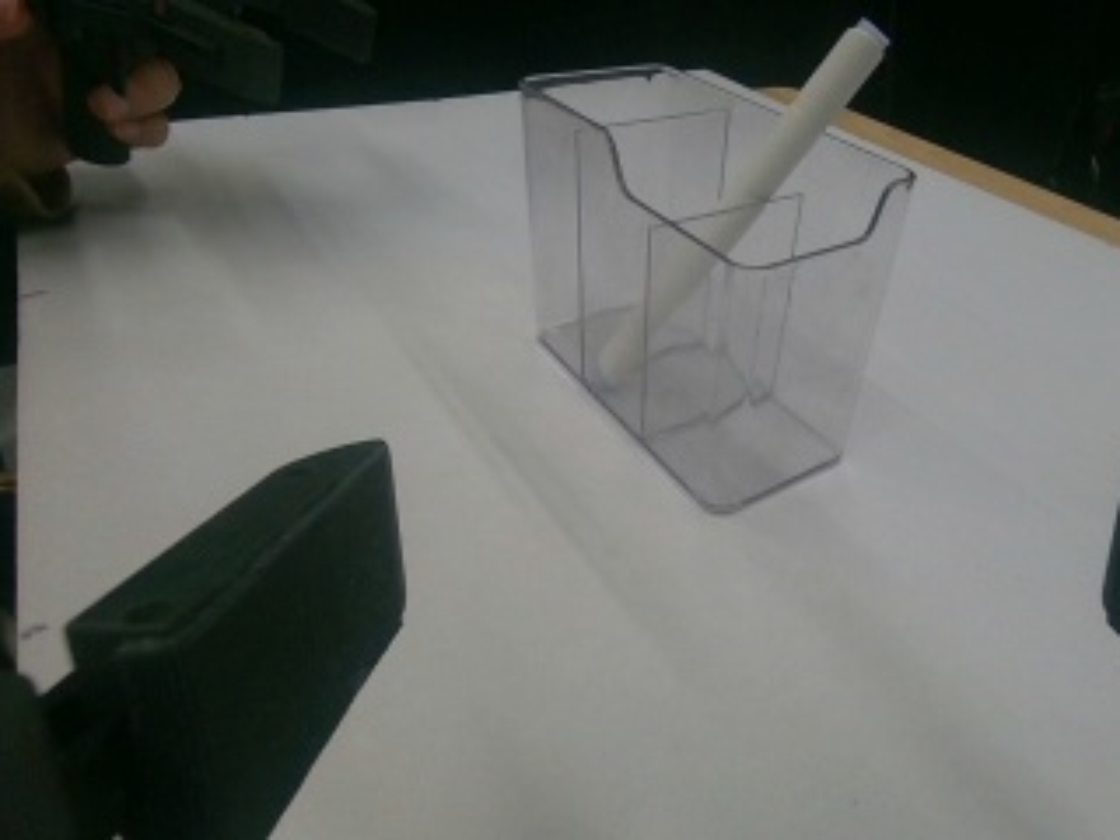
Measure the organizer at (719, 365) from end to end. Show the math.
Actual size ≈ 12.3 cm
Edge pixels: (638, 440), (729, 91)
Size in pixels = √((729 - 638)² + (440 - 91)²) = 361 px
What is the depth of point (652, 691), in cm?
19.0
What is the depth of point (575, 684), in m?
0.190
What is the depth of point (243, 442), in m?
0.251
